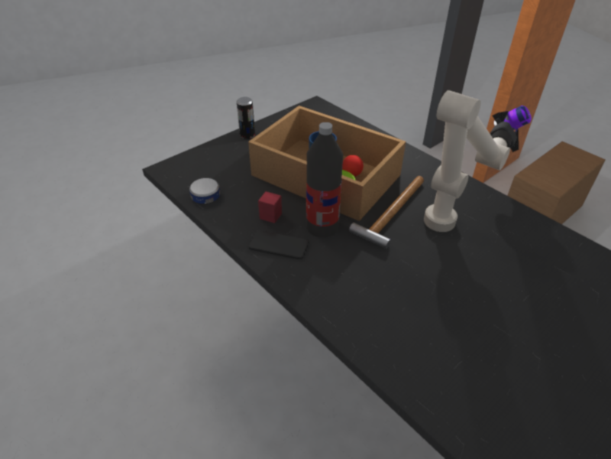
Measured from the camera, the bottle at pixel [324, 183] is 3.8ft away.
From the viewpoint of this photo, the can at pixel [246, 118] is 5.2ft away.
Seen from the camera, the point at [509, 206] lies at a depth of 4.5ft.
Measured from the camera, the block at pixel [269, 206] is 4.2ft away.
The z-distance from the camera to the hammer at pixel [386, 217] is 4.3ft.
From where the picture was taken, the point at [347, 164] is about 4.7ft away.
